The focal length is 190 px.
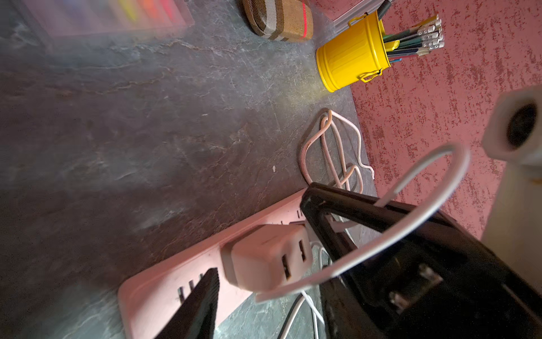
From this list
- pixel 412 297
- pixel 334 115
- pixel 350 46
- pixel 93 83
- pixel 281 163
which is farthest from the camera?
pixel 334 115

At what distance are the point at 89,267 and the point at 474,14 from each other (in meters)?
0.776

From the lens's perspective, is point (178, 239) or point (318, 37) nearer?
point (178, 239)

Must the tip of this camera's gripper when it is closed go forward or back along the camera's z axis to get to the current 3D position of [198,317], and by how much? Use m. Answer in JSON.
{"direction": "back", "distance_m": 0.026}

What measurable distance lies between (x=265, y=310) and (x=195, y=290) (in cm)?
13.5

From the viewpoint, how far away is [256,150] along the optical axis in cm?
21.2

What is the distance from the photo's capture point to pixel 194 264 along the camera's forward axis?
113 mm

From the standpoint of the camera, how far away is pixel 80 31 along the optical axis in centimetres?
10.2

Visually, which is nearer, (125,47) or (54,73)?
(54,73)

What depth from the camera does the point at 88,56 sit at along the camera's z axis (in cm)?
11.3

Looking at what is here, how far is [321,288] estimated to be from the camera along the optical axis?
0.306 feet

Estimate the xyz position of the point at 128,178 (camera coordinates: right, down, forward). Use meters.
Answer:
(-0.087, 0.006, 0.118)

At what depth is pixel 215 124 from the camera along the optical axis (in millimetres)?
174

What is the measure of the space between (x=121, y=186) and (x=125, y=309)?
6.1cm

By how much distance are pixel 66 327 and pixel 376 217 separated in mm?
161

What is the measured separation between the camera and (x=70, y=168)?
100mm

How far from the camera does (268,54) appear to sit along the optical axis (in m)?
0.259

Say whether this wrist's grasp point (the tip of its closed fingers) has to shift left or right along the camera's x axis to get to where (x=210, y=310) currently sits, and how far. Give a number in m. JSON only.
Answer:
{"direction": "left", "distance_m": 0.026}

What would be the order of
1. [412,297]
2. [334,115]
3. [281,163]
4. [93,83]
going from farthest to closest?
[334,115]
[281,163]
[93,83]
[412,297]

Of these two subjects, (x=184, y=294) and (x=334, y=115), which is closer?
(x=184, y=294)

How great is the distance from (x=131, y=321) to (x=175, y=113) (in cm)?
12.2

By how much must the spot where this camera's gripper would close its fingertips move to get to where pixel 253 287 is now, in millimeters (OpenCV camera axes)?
(-9, 13, 13)

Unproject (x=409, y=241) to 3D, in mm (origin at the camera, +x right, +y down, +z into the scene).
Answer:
(69, 34, 94)

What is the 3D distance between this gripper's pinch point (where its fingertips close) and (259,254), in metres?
0.012

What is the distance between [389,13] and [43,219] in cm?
76.3

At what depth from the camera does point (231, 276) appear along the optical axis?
124mm

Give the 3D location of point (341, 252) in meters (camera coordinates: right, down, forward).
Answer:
(0.044, 0.048, 0.116)
